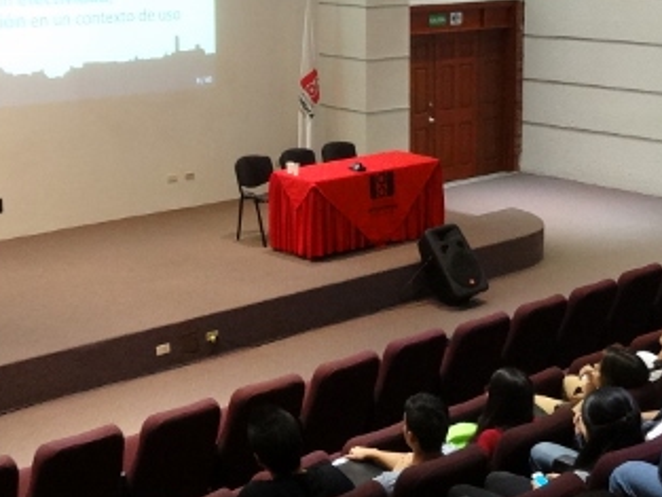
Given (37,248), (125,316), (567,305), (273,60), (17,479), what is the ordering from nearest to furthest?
(17,479)
(567,305)
(125,316)
(37,248)
(273,60)

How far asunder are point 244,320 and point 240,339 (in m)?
0.13

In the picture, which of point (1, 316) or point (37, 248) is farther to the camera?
point (37, 248)

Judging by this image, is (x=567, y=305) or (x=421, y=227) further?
(x=421, y=227)

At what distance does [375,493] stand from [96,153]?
669cm

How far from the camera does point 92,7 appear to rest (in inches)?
368

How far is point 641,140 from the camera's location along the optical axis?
11.6 m

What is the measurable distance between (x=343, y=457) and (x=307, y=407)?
2.11 ft

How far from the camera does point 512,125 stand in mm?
12725

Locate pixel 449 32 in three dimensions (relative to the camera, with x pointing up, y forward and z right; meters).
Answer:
(2.23, 11.98, 1.22)

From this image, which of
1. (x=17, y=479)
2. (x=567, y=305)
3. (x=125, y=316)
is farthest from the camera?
(x=125, y=316)

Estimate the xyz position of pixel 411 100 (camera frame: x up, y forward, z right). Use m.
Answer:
(1.50, 11.83, 0.82)

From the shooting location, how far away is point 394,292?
8388mm

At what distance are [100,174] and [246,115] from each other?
156cm

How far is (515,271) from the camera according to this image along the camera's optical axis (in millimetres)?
9154

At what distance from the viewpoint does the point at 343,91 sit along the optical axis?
35.1ft

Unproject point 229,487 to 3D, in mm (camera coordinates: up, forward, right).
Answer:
(-1021, 5094, -435)

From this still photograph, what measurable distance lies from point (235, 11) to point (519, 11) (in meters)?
3.52

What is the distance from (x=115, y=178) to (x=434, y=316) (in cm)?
329

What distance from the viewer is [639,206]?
36.8ft

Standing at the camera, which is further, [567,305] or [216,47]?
[216,47]

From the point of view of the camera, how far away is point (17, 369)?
654 cm

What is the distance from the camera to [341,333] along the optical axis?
25.6 ft
